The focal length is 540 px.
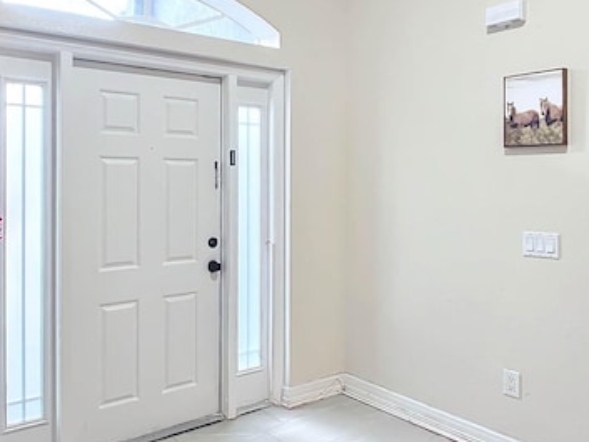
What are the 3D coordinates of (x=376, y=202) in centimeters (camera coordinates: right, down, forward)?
(50, -13, 347)

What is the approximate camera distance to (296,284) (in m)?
3.44

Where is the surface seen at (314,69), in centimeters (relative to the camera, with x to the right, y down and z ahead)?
(12, -98, 341)

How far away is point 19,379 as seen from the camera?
2.50m

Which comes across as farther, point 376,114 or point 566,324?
point 376,114

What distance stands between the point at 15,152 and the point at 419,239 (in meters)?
2.25

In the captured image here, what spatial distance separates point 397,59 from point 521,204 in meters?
1.13

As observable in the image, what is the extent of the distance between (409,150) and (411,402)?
4.85ft

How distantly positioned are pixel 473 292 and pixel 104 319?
6.41ft

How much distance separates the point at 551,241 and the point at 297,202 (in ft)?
4.57

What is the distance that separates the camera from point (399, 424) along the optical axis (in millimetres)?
3261

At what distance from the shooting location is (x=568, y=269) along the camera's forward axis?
2.67 metres

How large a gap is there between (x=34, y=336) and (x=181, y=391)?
0.90m

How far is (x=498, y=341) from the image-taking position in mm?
2936

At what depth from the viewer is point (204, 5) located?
2967 millimetres

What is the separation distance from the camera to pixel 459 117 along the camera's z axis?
119 inches

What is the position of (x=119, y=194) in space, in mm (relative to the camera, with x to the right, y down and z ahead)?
(-920, -143, 2725)

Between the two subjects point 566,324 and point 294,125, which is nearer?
point 566,324

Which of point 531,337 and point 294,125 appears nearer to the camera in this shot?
point 531,337

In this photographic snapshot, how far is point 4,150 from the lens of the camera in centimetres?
233

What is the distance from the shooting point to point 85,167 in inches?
101
